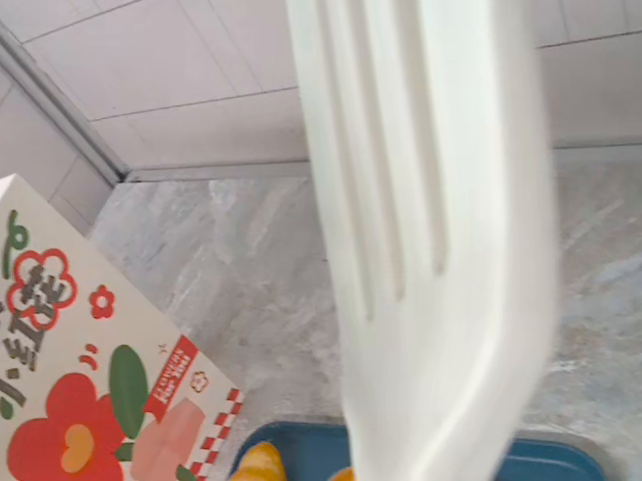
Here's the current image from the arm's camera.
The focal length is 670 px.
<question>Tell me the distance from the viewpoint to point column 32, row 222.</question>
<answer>roughly 416 millimetres</answer>
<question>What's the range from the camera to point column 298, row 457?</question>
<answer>roughly 504 millimetres</answer>
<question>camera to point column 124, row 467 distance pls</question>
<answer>roughly 472 millimetres</answer>
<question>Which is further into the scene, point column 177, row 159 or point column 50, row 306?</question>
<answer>point column 177, row 159</answer>
